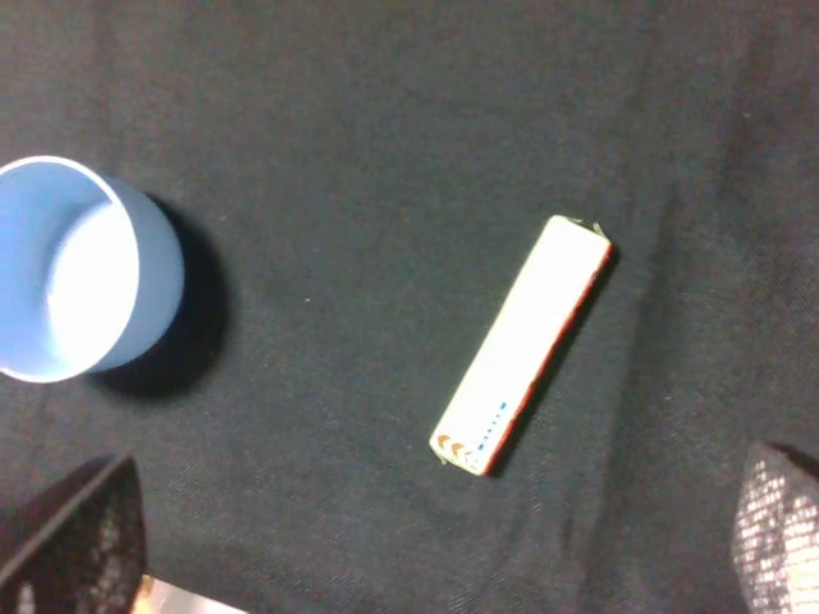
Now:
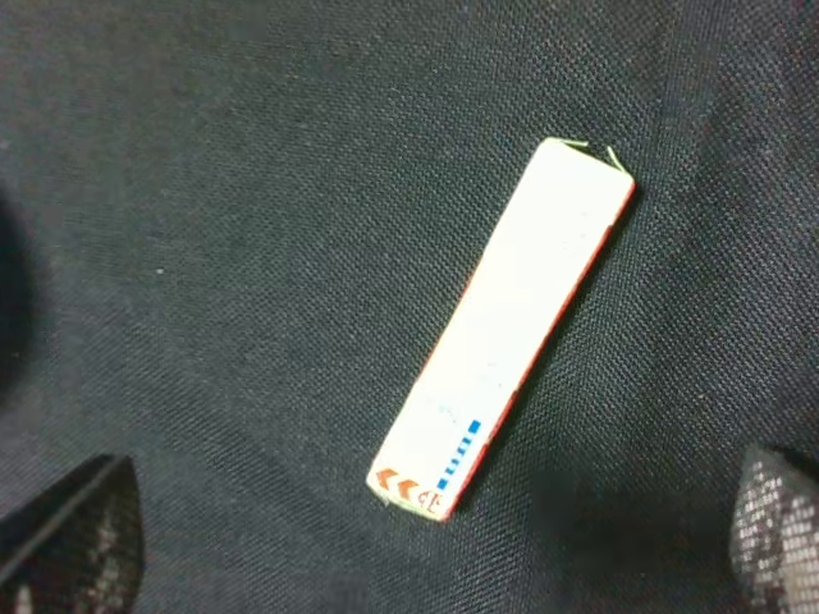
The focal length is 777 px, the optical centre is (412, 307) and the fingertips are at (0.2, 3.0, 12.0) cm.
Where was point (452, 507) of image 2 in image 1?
[487, 465]
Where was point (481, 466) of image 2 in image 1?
[510, 438]
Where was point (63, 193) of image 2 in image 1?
[253, 249]
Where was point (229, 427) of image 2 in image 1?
[342, 408]
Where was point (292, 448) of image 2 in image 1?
[382, 424]
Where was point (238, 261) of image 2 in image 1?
[357, 296]
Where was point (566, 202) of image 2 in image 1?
[565, 255]
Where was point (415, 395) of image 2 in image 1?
[465, 382]
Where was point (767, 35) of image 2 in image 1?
[698, 157]
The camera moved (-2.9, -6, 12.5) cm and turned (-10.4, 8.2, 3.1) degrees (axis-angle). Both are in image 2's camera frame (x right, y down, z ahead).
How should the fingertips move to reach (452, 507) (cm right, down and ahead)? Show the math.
Same point in image 1: (487, 465)
Lens distortion: small
With the camera's turn undone = (487, 465) rotated by (10.4, -8.2, -3.1) degrees = (379, 320)
Parallax in y = 320 - 507 = -187 px
Pixels from centre = 320 - 307 = 13 px
Depth = (focal length * move down - pixels from centre * move ahead) / parallax = (777 * (-6) - 13 * 12.5) / (-187) = (-4662 - 162.5) / (-187) = -4824.5 / (-187) = 25.8 cm
Right of the camera = (x - centre x) * depth / focal length = (452 - 412) * 25.8 / 777 = 1.3 cm
Down from the camera = (y - centre y) * depth / focal length = (507 - 307) * 25.8 / 777 = 6.6 cm
From the fingertips = (right, down, depth) - fingertips = (1.3, 6.6, 25.8) - (0.2, 3.0, 12.0) = (1.1, 3.6, 13.8) cm
Between the fingers? no
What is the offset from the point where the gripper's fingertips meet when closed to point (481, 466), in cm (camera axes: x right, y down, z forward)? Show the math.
Same point in image 1: (510, 438)
Lens distortion: small
With the camera's turn undone = (510, 438) rotated by (10.4, -8.2, -3.1) degrees = (400, 293)
Parallax in y = 293 - 466 = -173 px
Pixels from centre = 293 - 307 = -14 px
Depth = (focal length * move down - pixels from centre * move ahead) / parallax = (777 * (-6) - (-14) * 12.5) / (-173) = (-4662 - (-175)) / (-173) = -4487 / (-173) = 25.9 cm
Right of the camera = (x - centre x) * depth / focal length = (481 - 412) * 25.9 / 777 = 2.3 cm
Down from the camera = (y - centre y) * depth / focal length = (466 - 307) * 25.9 / 777 = 5.3 cm
From the fingertips = (right, down, depth) - fingertips = (2.3, 5.3, 25.9) - (0.2, 3.0, 12.0) = (2.1, 2.3, 13.9) cm
Between the fingers? no
